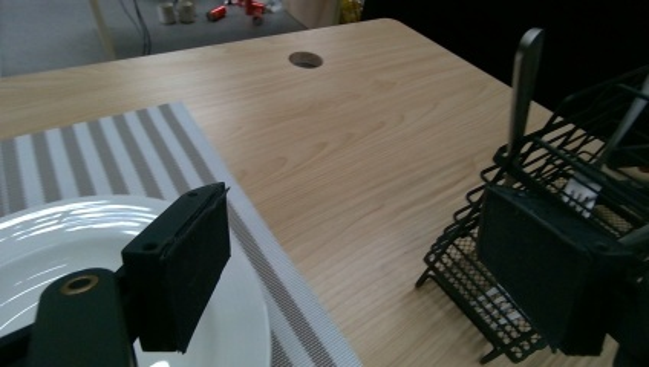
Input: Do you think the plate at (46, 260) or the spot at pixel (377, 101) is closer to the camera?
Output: the plate at (46, 260)
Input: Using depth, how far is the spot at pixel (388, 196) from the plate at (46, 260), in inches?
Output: 10 in
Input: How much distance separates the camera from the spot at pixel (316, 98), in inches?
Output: 16 in
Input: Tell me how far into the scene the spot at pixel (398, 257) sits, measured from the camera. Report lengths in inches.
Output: 11 in
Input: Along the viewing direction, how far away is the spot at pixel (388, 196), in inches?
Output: 12 in
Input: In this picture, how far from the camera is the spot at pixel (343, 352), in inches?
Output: 8 in
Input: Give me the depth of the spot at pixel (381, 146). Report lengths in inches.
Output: 14 in
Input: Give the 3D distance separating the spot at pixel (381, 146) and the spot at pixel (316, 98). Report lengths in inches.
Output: 4 in
